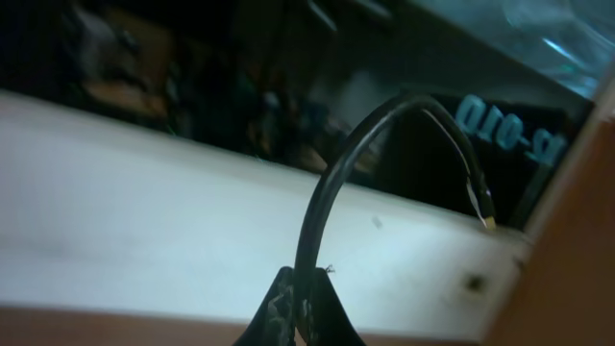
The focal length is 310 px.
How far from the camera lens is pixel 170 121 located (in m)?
0.594

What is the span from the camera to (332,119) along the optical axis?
0.679m

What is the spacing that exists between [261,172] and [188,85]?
0.220 m

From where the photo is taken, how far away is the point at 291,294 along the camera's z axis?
0.244ft

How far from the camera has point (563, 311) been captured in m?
0.839

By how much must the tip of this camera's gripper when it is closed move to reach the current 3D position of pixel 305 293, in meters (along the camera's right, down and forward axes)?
(0.000, -0.004, -0.019)

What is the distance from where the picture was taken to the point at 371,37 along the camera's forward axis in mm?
646

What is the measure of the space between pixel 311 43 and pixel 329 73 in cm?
6.8

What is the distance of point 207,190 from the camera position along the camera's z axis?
24.99 inches

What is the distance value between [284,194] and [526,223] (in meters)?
0.757

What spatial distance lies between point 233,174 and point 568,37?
0.885 meters

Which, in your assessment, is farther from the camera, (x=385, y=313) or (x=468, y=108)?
(x=385, y=313)

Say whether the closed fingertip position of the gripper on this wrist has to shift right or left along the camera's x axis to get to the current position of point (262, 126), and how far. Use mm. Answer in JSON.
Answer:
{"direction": "left", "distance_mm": 93}

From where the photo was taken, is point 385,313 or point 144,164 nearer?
point 144,164

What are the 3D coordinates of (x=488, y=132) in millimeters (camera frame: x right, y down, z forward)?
(462, -106, 796)

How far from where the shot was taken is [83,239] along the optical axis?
0.599 meters

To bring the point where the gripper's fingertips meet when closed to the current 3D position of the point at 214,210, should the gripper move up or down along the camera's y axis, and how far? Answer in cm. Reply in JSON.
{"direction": "down", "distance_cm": 4.4}

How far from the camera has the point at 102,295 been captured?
643mm

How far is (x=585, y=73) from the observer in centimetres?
82.2

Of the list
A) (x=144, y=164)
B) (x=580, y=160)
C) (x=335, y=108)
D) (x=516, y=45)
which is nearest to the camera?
(x=144, y=164)

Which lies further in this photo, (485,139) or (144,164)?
(485,139)

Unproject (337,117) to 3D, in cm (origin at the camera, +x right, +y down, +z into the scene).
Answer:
(6.3, -12.2, 68.0)

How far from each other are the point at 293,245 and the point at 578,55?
87.4 cm

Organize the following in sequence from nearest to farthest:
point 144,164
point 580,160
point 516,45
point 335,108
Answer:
point 144,164, point 335,108, point 516,45, point 580,160

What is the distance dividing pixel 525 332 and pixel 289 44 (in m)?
1.042

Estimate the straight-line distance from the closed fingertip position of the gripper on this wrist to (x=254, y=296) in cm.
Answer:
71.0

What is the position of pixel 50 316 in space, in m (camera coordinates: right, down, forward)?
(-0.504, 0.279, 0.603)
